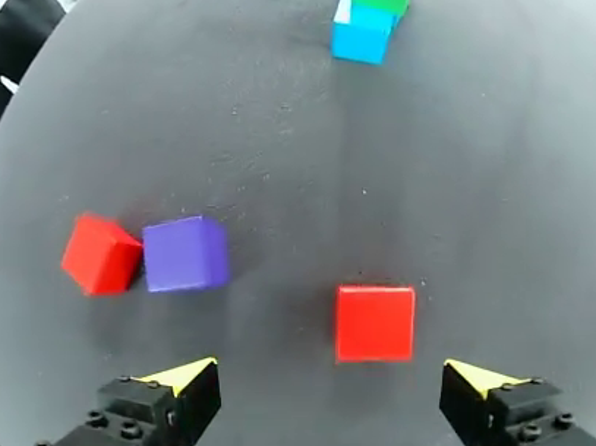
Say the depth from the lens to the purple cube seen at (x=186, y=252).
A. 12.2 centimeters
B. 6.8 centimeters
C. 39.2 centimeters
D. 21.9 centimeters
A.
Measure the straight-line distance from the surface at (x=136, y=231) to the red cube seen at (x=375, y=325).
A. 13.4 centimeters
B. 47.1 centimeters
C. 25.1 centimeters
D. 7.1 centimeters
A.
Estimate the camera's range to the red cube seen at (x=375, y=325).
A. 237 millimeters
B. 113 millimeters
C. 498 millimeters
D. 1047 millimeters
B.
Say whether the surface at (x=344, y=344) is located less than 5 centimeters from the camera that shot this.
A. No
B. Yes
A.
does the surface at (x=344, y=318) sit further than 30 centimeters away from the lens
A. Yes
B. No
B.
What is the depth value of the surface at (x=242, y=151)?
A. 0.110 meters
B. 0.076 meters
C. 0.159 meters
C.
